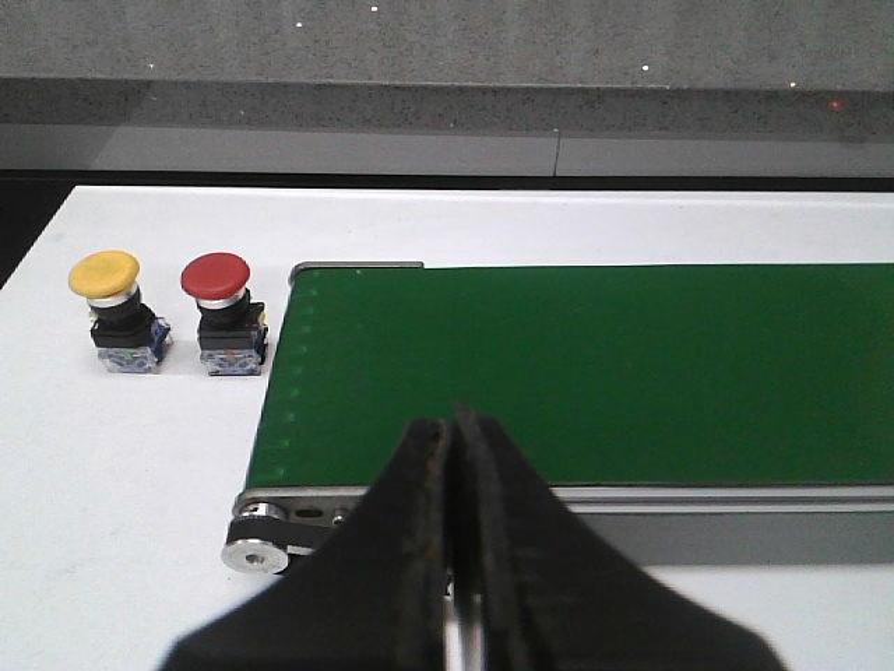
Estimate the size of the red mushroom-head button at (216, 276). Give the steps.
True size ≈ 3.7 cm
Opposite edges: (182, 276), (247, 276)
Apparent size = 247 - 182 = 65 px
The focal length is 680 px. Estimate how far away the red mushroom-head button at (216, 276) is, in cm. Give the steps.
Distance from the camera = focal length * true size / apparent size = 680 * 3.7 / 65 = 38.7 cm
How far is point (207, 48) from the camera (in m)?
0.57
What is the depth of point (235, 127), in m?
0.56
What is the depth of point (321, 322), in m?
0.38
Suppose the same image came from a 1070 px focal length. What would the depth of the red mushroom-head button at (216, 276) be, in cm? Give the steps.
Distance from the camera = focal length * true size / apparent size = 1070 * 3.7 / 65 = 60.9 cm
